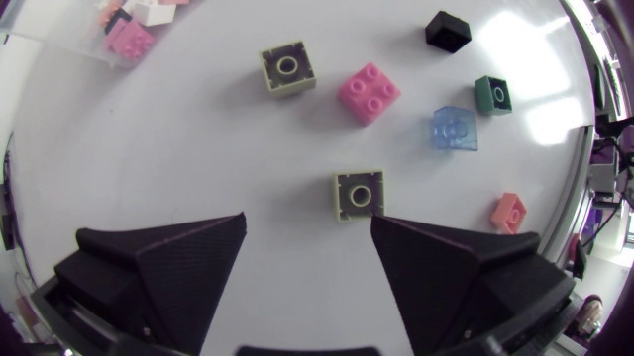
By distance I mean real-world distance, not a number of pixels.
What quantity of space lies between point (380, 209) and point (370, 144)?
4.8 centimetres

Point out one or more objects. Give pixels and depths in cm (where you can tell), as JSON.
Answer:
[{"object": "lime brick", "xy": [359, 194], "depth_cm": 13.9}, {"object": "pink-red brick", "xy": [369, 94], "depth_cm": 14.0}, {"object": "green brick", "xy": [492, 94], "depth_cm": 14.0}, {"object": "orange brick", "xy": [510, 212]}, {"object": "pale blue brick", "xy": [455, 130], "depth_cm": 13.8}, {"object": "black brick", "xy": [448, 31], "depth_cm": 13.2}]

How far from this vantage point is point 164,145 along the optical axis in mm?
159

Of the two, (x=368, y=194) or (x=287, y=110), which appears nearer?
(x=368, y=194)

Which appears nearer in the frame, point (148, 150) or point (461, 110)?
point (461, 110)

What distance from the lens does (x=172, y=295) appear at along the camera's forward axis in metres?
0.051

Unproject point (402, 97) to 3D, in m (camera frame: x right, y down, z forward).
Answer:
(0.074, -0.050, 0.159)

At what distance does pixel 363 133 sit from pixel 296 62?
68 millimetres

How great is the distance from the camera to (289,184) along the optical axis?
0.159 m

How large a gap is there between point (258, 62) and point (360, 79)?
7.9 centimetres

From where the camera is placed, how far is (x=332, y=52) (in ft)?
0.524

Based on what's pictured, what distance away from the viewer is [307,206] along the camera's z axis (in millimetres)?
158

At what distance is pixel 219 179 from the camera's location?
0.520 feet

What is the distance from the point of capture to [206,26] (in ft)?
0.526

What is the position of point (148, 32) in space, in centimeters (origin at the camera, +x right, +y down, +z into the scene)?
(-15.1, -12.2, 14.5)

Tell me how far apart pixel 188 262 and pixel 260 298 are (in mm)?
123

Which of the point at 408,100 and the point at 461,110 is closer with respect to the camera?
the point at 461,110

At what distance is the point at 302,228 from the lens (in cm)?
15.8
